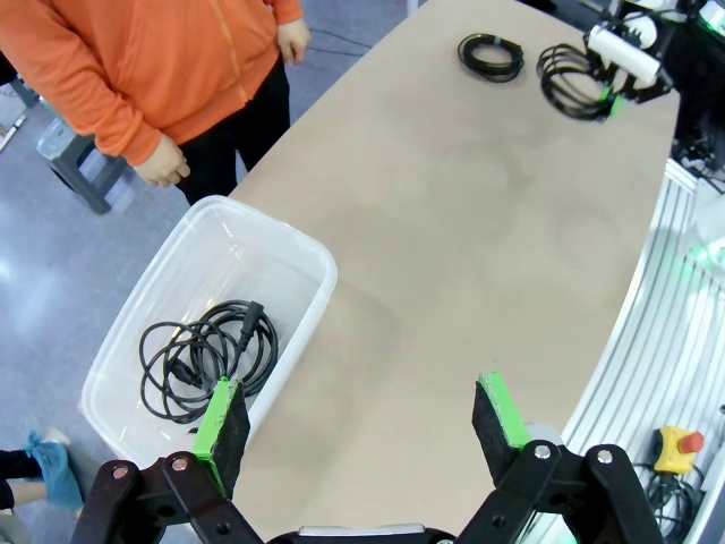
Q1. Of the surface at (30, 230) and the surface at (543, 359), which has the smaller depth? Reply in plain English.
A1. Pretty sure it's the surface at (543, 359).

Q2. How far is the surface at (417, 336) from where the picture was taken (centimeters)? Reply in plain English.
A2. Maybe 53 centimeters.

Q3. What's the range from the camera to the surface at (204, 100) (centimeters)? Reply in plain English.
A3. I'd say 68 centimeters.

